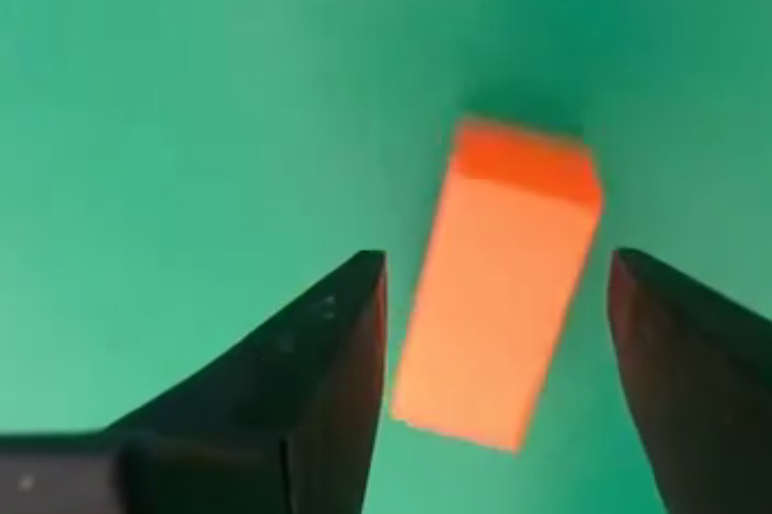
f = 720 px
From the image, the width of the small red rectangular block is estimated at 27 millimeters.
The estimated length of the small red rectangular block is 65 millimeters.
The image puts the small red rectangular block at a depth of 129 millimeters.
